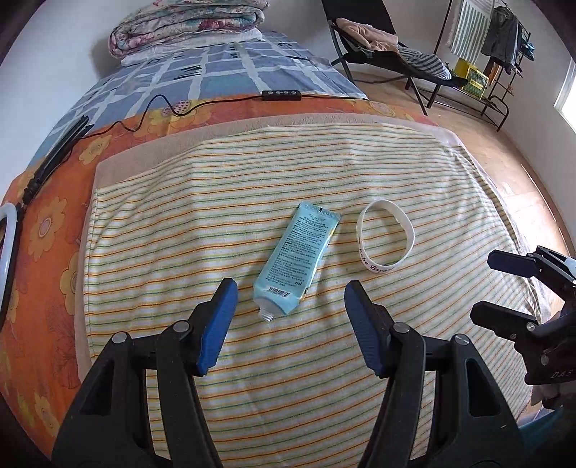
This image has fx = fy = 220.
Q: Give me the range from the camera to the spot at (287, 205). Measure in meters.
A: 0.192 meters.
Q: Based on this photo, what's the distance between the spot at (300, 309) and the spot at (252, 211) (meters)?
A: 0.087 meters.
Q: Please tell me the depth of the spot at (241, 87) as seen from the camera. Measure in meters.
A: 0.402 meters.
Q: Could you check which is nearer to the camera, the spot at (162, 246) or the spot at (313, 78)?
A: The spot at (162, 246).
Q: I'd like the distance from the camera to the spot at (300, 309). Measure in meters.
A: 0.147 meters.
